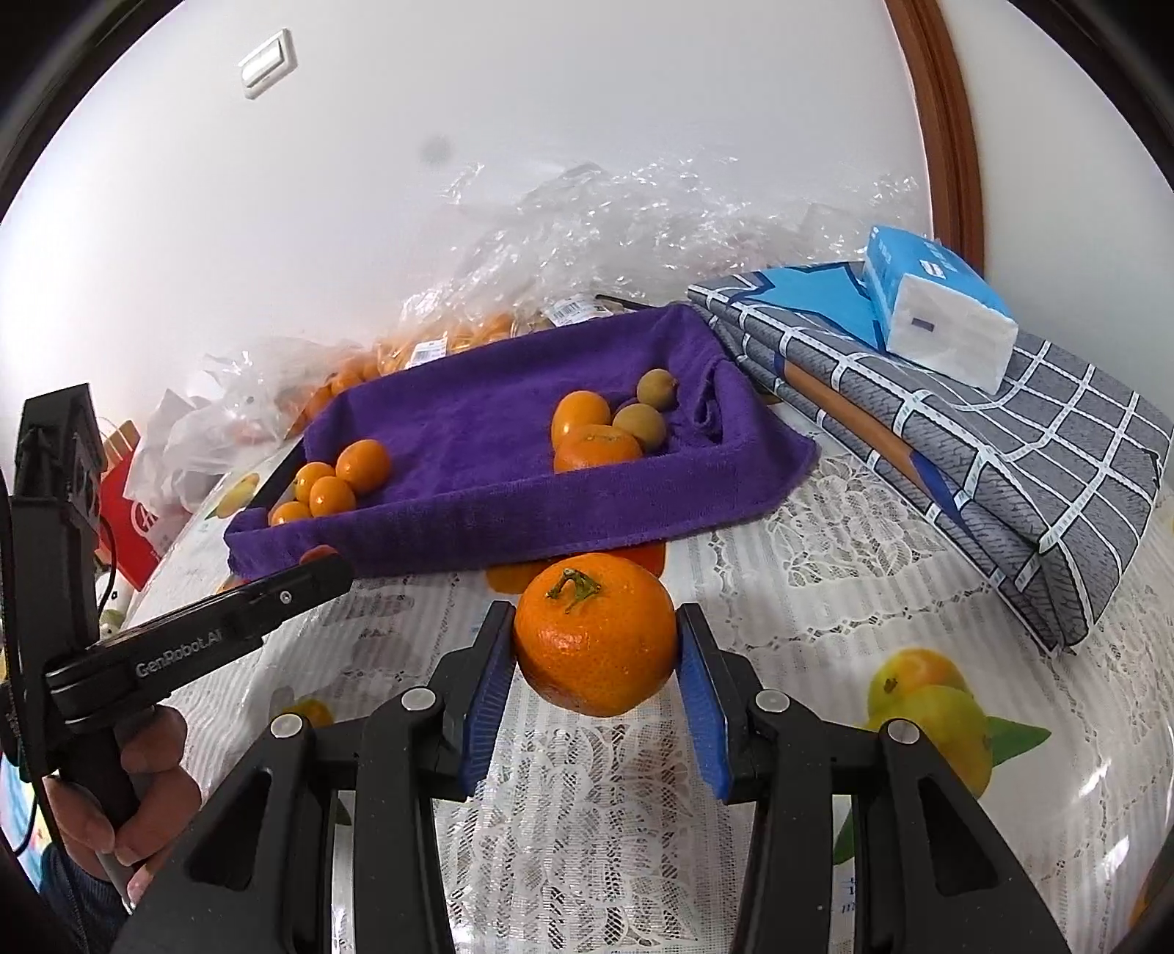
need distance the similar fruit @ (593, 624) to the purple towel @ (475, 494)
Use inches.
They're about 4.4 inches apart.
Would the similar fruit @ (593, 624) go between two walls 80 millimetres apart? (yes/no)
yes
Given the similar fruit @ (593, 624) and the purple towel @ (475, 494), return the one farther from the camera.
I think the purple towel.
